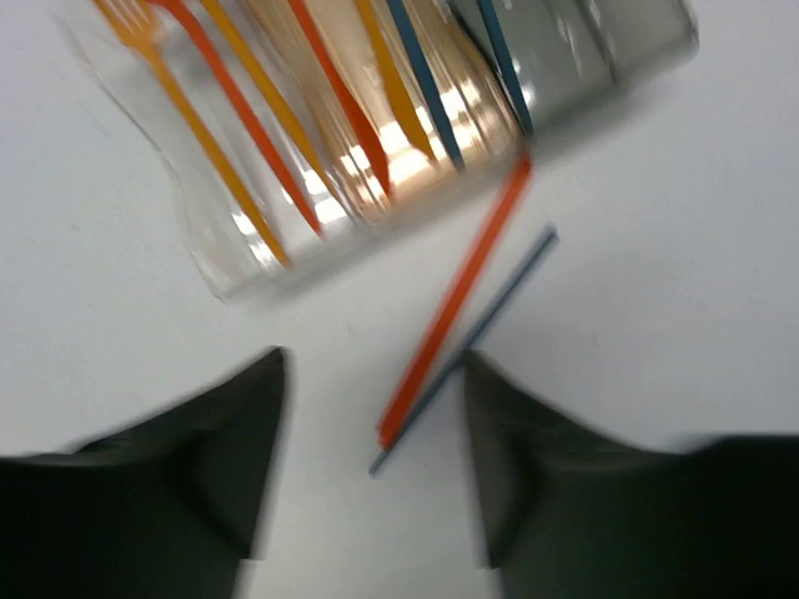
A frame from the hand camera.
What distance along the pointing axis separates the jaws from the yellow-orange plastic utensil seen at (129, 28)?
16.5 cm from the fingertips.
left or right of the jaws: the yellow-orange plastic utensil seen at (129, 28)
From what I can see, left.
